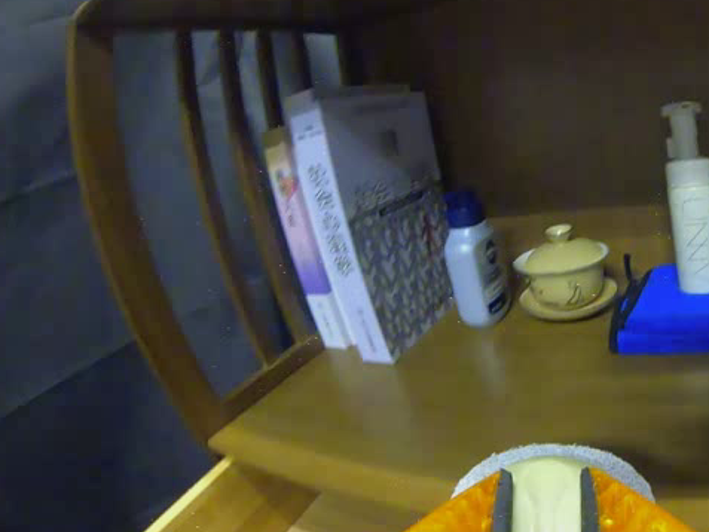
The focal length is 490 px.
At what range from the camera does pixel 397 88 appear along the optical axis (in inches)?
18.31

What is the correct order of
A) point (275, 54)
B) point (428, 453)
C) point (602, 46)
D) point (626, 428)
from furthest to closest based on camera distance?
1. point (275, 54)
2. point (602, 46)
3. point (428, 453)
4. point (626, 428)

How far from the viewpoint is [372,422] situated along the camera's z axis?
13.25 inches

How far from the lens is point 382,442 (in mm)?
310

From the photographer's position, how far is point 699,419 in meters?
0.21

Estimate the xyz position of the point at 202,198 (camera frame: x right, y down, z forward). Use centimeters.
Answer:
(-13.2, -6.2, 39.5)

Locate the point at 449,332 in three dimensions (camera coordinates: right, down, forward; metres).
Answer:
(0.087, 0.071, 0.445)

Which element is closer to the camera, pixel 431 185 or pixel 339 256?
pixel 339 256

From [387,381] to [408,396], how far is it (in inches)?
1.43

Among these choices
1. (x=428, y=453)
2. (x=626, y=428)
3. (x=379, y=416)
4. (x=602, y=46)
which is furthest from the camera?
(x=602, y=46)

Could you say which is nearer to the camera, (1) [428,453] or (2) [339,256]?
(1) [428,453]

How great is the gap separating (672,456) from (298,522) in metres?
0.34

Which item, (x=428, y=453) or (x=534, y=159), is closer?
(x=428, y=453)

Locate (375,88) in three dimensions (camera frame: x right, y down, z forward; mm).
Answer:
(9, -189, 436)

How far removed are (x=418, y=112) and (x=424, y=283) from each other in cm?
19.9

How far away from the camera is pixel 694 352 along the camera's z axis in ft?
0.91

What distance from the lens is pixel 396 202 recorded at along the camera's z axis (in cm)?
44.0

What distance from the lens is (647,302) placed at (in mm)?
333

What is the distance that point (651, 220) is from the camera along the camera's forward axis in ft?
1.38

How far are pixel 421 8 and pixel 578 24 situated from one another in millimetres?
183

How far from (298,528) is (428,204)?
1.252 feet

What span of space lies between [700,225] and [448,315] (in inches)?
10.31

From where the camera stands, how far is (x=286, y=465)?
1.027 ft
